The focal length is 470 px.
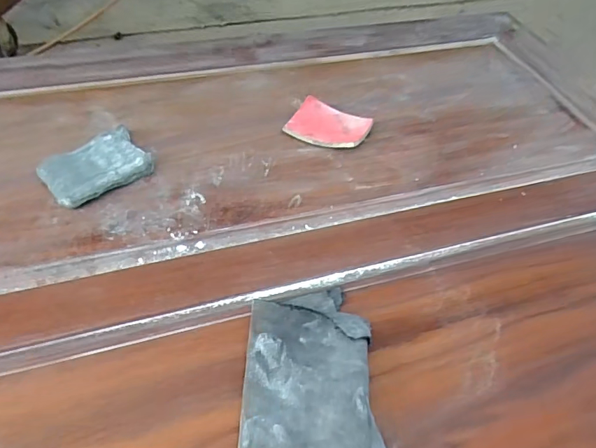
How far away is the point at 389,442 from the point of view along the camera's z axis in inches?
14.19

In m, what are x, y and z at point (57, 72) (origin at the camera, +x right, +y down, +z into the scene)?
(-0.336, -0.212, 0.651)

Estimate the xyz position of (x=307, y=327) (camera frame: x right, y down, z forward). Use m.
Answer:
(0.008, 0.090, 0.402)

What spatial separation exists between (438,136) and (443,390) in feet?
1.13

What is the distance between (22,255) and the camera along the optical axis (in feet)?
1.47

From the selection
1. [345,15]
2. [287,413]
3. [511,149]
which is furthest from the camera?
[345,15]

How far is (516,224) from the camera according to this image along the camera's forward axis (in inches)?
20.74

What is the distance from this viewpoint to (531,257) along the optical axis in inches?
19.28

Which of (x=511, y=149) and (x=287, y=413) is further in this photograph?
(x=511, y=149)

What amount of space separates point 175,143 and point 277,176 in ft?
0.44

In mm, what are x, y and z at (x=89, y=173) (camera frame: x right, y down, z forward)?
(-225, -55, 504)

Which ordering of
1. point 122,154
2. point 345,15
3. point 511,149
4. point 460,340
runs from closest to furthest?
point 460,340 → point 122,154 → point 511,149 → point 345,15

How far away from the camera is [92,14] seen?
1.42 metres

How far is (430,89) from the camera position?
680 millimetres

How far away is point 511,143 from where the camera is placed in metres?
0.61

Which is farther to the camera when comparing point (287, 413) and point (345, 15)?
point (345, 15)

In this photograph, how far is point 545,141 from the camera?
607 mm

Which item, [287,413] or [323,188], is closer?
[287,413]

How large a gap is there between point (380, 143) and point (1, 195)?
435mm

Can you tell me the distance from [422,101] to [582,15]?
1.50 meters

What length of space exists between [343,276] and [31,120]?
43.3cm

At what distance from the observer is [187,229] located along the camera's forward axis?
0.48 meters

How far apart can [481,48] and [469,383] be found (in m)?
0.60
